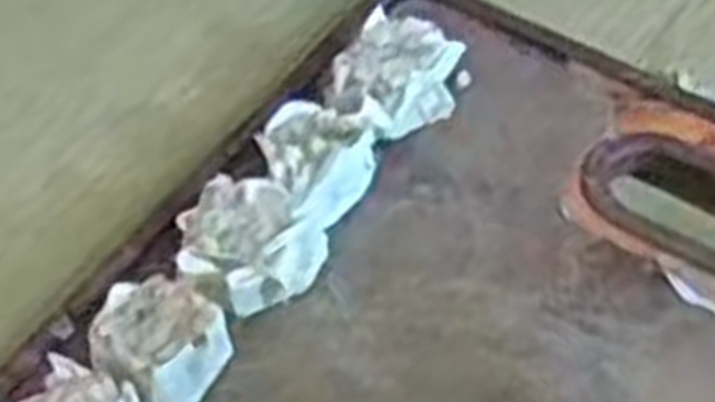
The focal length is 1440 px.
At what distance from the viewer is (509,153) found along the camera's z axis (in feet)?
1.405

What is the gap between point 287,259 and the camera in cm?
38.3

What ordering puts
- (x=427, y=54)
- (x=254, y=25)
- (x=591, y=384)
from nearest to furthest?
(x=591, y=384) < (x=427, y=54) < (x=254, y=25)

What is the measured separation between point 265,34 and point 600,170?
0.414 ft

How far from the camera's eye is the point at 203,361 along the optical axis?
1.215ft

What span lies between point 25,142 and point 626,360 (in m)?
0.201

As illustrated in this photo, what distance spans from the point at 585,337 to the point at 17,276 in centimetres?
16.3

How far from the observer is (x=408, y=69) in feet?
1.380

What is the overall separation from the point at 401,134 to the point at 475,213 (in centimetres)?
3.4

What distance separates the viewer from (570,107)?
44.0cm

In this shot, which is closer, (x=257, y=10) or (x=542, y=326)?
(x=542, y=326)

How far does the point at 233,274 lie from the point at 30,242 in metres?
0.080

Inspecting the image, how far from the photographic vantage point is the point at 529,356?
38.4cm

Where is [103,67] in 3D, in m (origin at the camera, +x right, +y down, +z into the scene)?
(-0.085, -0.045, 0.478)

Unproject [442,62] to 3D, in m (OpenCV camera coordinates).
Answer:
(0.025, -0.041, 0.425)

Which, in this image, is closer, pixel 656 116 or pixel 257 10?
pixel 656 116

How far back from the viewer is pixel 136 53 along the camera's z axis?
1.583ft

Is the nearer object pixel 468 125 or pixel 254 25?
pixel 468 125

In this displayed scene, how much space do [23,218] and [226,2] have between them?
0.113m

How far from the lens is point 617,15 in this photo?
0.490 meters

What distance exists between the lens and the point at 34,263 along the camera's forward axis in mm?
417

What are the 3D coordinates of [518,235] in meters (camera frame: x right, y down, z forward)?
(0.045, 0.010, 0.408)

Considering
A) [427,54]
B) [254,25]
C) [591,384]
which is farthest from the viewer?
[254,25]
